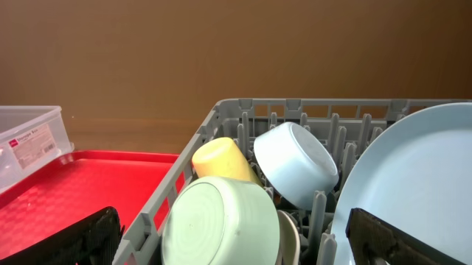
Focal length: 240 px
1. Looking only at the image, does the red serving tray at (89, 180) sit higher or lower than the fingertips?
higher
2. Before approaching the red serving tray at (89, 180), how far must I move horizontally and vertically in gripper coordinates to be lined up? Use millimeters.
263 mm to the left, then 188 mm down
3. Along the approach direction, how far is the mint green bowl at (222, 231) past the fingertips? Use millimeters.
62 mm
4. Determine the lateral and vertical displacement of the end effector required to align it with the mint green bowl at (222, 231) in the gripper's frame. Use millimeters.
9 mm to the left, then 74 mm down
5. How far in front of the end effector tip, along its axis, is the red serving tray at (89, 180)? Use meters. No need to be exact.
0.28 m
